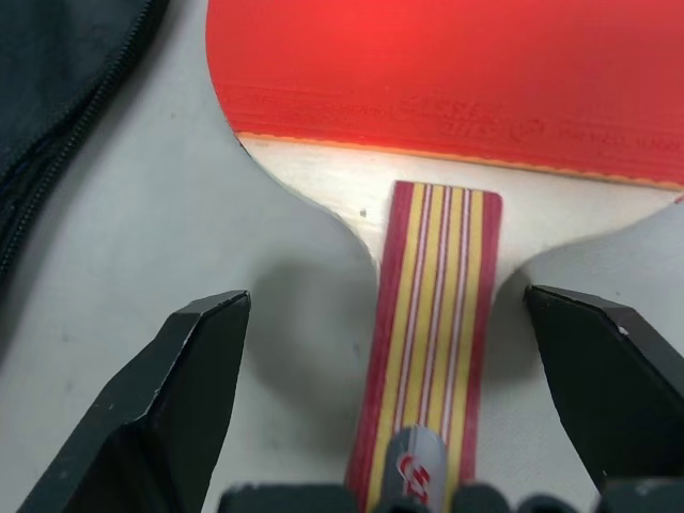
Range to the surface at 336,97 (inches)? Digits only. 4
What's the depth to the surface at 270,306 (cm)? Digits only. 11
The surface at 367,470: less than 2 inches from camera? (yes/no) No.
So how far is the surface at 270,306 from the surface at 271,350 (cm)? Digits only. 1
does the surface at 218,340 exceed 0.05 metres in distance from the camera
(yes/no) Yes.
